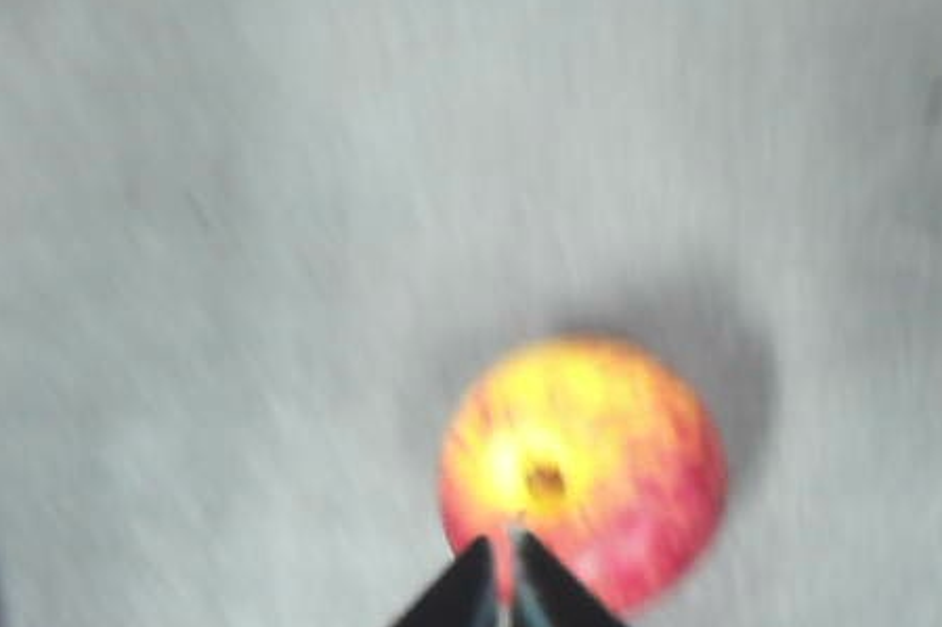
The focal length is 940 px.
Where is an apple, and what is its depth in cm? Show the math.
Position in the image: (584, 445)
Endpoints: (441, 455), (724, 487)
Apparent size = √((724 - 441)² + (487 - 455)²) = 285 px
True size ≈ 7.6 cm
Distance = focal length · true size / apparent size = 940 · 7.6 / 285 = 25.1 cm
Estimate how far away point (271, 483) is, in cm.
32.9
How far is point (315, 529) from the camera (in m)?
0.32
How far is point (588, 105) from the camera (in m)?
0.31
